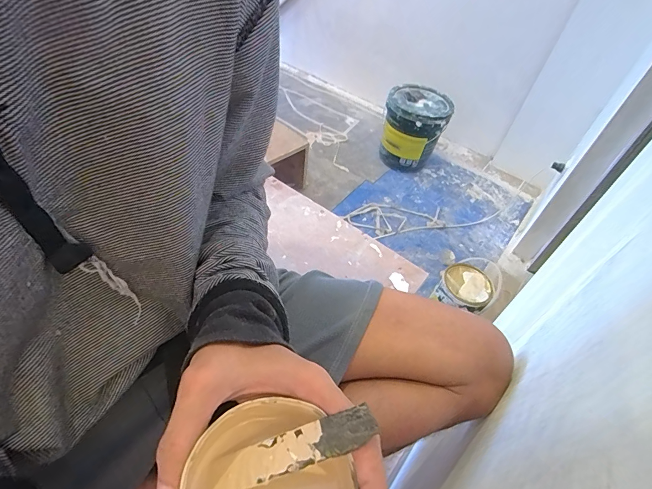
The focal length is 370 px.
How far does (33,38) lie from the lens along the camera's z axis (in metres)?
0.178

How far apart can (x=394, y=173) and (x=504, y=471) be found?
1.480 m

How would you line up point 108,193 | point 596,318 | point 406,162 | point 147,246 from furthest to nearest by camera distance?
point 406,162
point 596,318
point 147,246
point 108,193

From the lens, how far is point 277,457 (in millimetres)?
192

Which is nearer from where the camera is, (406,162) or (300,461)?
(300,461)

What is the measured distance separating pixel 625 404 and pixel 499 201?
5.200ft

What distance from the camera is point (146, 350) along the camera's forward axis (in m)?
0.309

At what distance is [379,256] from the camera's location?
647mm

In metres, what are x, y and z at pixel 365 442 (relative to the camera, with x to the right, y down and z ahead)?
(0.020, 0.098, 0.181)

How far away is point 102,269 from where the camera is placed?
0.273 meters

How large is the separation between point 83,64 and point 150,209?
94 mm

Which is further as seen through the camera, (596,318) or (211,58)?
(596,318)

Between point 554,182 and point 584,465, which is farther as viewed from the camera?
point 554,182

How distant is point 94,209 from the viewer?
0.249 m

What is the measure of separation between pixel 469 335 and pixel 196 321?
0.311 m

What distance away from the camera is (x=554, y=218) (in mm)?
1318

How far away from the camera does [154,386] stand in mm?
352

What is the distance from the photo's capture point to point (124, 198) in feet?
0.813

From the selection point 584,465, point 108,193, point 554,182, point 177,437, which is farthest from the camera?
point 554,182

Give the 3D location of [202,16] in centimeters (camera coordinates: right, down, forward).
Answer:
(-7.4, -13.6, 21.9)

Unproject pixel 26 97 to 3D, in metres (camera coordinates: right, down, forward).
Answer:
(-0.154, -0.075, 0.188)

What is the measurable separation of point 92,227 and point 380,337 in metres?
0.302

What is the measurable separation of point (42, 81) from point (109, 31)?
0.143ft
